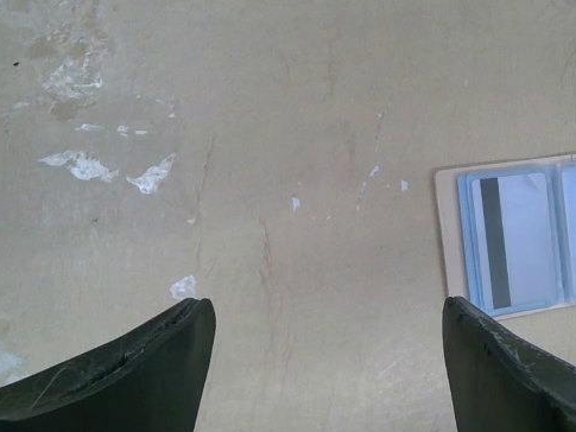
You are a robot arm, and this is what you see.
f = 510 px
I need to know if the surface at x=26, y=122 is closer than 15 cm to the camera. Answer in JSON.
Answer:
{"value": false}
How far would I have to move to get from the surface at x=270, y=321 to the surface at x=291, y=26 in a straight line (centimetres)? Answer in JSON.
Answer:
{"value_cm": 18}
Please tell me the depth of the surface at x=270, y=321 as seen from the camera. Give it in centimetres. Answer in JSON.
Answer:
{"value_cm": 32}
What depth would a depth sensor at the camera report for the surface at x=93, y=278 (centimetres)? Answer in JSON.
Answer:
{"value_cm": 31}
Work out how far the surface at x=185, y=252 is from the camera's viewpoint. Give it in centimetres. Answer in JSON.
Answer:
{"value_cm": 32}
